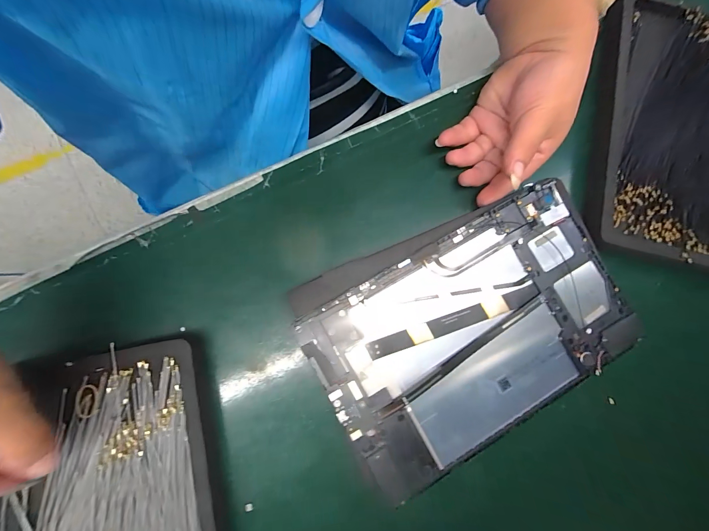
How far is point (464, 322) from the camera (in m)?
0.228
